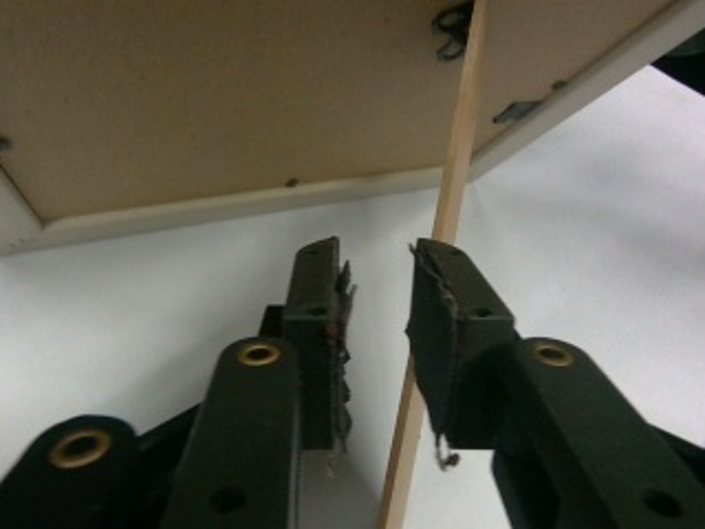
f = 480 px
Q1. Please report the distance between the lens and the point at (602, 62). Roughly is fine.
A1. Its depth is about 0.18 m.

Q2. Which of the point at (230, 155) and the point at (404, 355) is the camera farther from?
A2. the point at (404, 355)

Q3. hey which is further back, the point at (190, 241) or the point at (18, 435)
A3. The point at (190, 241) is the more distant one.

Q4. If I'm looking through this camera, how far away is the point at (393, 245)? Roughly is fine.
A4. Estimated at 0.25 m.

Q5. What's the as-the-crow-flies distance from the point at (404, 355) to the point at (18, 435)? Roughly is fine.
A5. Just about 0.15 m.

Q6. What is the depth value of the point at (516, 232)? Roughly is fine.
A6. It's 0.28 m away.

